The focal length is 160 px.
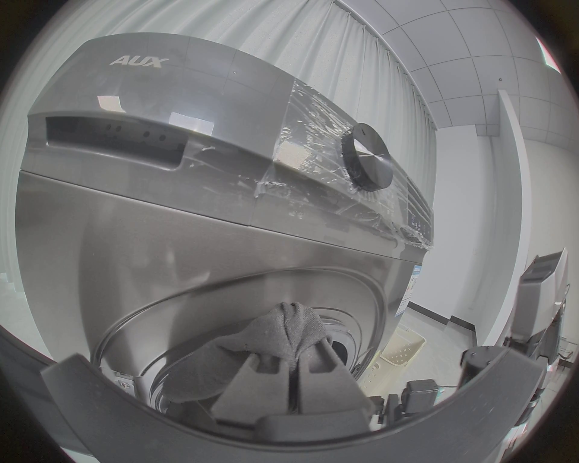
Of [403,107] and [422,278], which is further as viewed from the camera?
[422,278]

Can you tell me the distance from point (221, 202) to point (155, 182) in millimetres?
38

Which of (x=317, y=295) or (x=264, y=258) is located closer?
(x=264, y=258)

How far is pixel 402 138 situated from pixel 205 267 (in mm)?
1709

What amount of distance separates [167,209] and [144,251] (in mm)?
28

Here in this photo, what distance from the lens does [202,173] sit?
0.07m

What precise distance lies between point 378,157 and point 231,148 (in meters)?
0.12

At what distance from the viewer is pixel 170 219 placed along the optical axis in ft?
0.23

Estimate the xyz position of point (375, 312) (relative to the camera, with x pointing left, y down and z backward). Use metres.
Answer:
(-0.137, 0.130, -0.212)

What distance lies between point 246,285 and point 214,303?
0.088ft

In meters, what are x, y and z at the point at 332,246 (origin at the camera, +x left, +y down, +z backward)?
(-0.036, 0.013, -0.125)

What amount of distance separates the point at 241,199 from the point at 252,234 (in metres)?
0.02

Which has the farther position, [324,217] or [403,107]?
[403,107]

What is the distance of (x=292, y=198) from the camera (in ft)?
0.33

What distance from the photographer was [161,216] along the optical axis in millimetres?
69

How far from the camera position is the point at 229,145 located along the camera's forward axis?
7.1cm

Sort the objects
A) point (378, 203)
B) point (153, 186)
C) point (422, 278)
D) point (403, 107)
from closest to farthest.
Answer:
1. point (153, 186)
2. point (378, 203)
3. point (403, 107)
4. point (422, 278)

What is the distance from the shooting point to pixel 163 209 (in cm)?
6.8

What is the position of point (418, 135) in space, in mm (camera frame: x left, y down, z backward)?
(-1508, -1109, -1309)

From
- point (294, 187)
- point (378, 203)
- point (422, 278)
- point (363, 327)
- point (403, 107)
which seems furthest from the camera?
point (422, 278)

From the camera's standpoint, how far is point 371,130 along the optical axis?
0.12 meters

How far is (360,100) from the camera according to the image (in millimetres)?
806

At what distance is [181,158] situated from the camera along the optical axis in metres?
0.07
